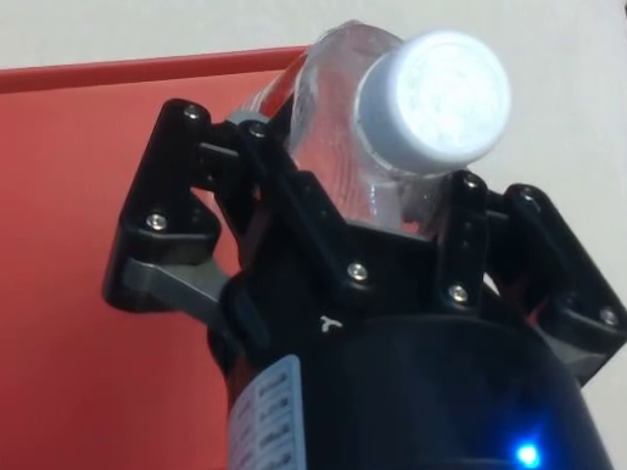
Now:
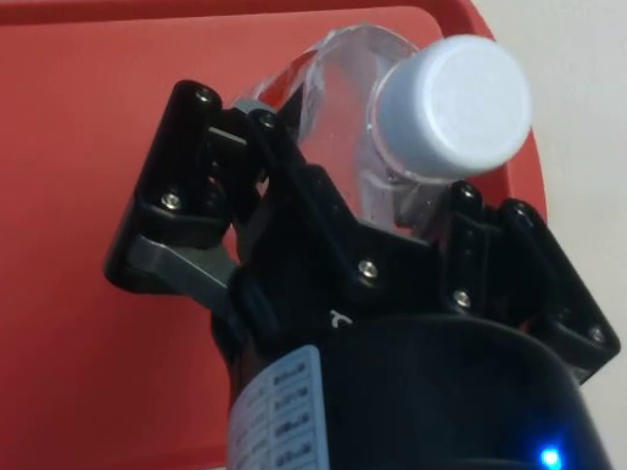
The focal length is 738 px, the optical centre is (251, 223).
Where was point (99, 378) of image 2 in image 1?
[18, 429]
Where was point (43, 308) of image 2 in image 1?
out of view
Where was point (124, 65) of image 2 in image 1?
[35, 132]
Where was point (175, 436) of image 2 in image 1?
out of view
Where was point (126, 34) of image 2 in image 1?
[36, 104]
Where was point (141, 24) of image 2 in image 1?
[50, 95]
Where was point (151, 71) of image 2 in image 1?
[61, 136]
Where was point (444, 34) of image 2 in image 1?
hidden
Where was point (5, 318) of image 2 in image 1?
out of view
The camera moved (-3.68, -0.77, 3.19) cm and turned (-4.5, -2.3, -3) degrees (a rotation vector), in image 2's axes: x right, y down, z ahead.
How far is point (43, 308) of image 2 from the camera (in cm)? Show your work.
In image 1: out of view, so can't triangulate
Estimated depth ≈ 39.5 cm
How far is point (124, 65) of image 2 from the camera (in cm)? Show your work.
In image 1: (35, 132)
Lens distortion: small
Corrected for the turn = (35, 132) rotated by (4.5, 2.3, 3) degrees = (71, 63)
Disparity in x = 71 - 124 = -53 px
Pixels from centre = 71 - 251 = -180 px
Depth = (focal length × move right - pixels from centre × move ahead) / disparity = (738 × (-3.68) - (-180) × 3.19) / (-53) = (-2715.84 - (-574.2)) / (-53) = -2141.64 / (-53) = 40.4 cm
